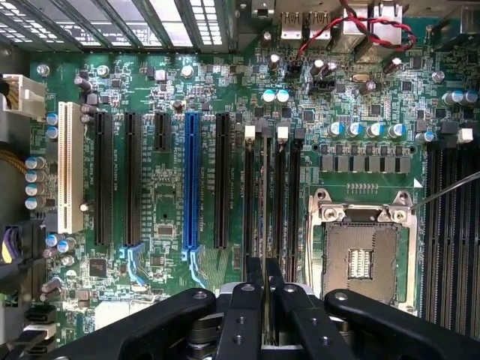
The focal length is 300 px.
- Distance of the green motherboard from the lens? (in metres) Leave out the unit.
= 0.198
